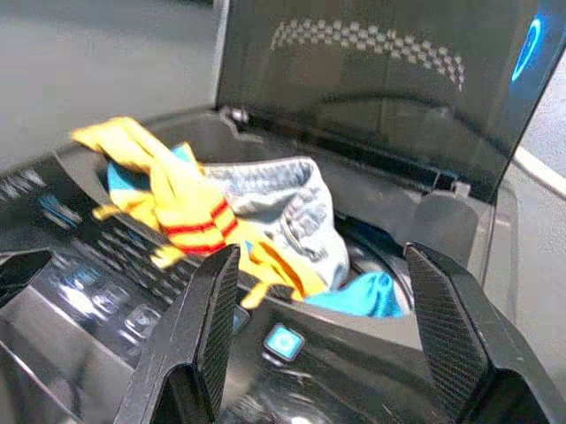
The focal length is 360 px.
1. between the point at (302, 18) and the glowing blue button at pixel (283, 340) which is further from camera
The point at (302, 18)
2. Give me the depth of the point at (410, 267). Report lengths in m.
Around 0.110 m
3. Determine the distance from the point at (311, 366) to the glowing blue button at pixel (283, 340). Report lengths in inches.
Around 0.8 in
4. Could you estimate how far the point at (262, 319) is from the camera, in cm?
Around 20.2 cm
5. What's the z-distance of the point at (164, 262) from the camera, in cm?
Around 24.0 cm
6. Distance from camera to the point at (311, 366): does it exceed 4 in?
Yes
